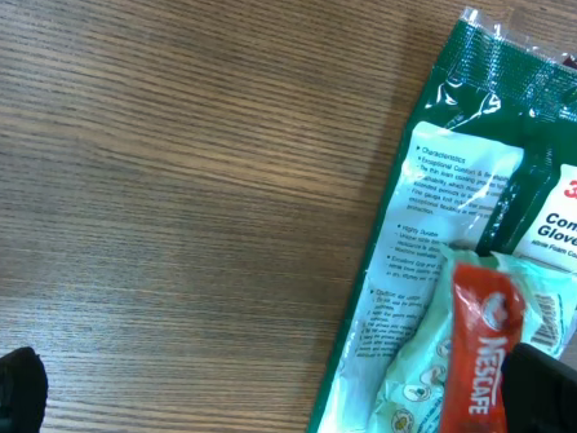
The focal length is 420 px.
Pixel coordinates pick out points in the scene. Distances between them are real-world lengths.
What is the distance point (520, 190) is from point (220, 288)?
145 millimetres

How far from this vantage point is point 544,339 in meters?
0.186

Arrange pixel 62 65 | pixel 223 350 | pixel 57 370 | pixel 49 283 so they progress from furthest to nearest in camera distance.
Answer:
pixel 223 350 → pixel 49 283 → pixel 62 65 → pixel 57 370

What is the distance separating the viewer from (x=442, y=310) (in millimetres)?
187

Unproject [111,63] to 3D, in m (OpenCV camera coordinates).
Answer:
(-0.068, -0.058, 0.159)

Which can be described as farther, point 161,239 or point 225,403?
point 225,403

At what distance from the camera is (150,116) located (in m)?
0.167

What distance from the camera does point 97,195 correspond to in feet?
0.569

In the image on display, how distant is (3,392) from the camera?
0.070 m

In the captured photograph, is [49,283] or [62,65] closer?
[62,65]

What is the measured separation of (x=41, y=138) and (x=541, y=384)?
0.589 ft

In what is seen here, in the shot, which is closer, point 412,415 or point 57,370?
point 57,370

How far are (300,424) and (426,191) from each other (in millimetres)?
143

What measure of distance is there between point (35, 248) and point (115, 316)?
45mm

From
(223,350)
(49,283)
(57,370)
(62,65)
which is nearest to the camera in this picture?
(57,370)

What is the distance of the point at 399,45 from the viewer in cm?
17.5

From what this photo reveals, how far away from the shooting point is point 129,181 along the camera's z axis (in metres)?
0.174

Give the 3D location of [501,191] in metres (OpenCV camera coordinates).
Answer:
(0.096, -0.011, 0.190)

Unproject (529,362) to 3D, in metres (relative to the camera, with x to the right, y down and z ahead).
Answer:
(0.049, 0.030, 0.085)

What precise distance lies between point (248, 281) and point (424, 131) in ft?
0.336

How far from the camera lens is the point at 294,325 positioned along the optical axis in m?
0.208

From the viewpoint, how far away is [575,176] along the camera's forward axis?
19.1cm

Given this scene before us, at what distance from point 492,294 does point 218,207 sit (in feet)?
0.400
